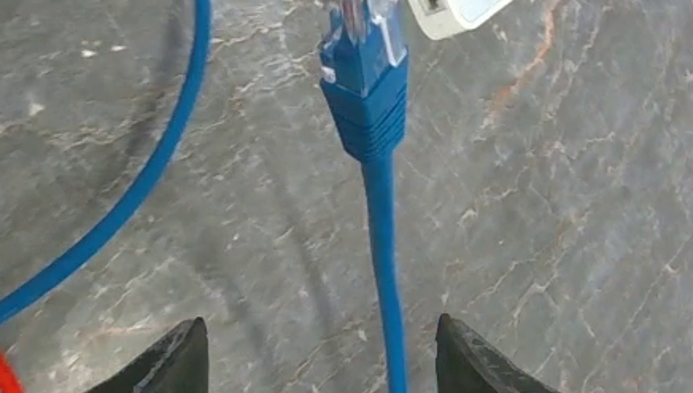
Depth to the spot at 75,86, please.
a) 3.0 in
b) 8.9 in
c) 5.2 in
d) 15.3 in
b

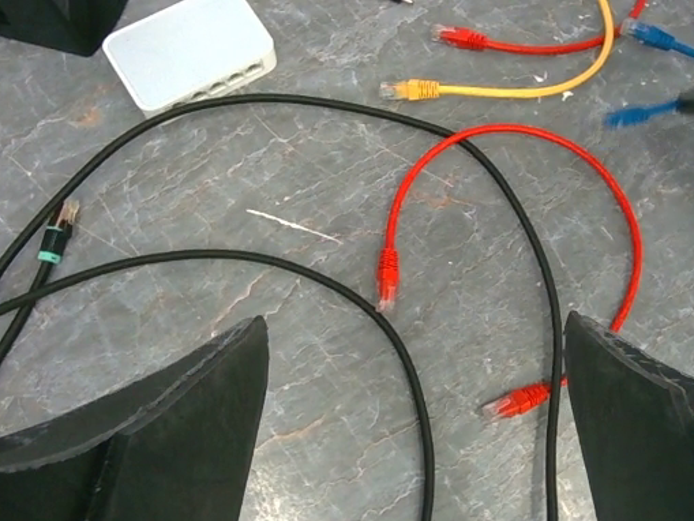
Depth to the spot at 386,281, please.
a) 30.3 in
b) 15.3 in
b

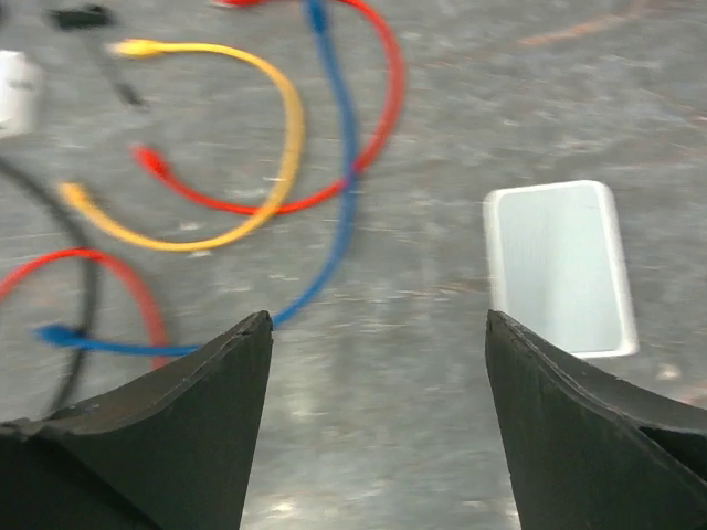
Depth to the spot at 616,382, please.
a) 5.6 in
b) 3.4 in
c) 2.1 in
b

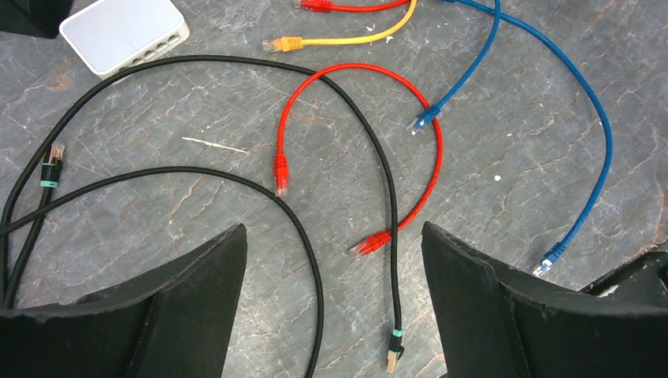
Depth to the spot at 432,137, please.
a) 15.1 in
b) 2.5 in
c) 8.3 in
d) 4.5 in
a

